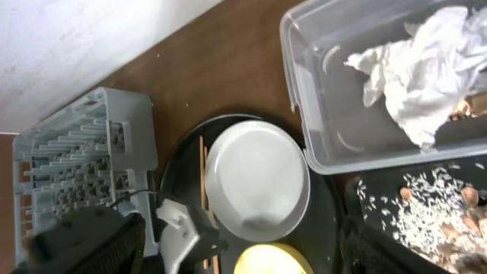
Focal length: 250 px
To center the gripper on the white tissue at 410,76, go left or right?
right
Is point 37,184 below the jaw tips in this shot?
no
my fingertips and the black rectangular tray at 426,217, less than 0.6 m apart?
yes
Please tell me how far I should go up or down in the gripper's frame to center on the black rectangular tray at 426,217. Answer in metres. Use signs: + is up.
-0.132
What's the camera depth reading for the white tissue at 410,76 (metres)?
0.268
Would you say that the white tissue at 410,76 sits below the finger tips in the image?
no
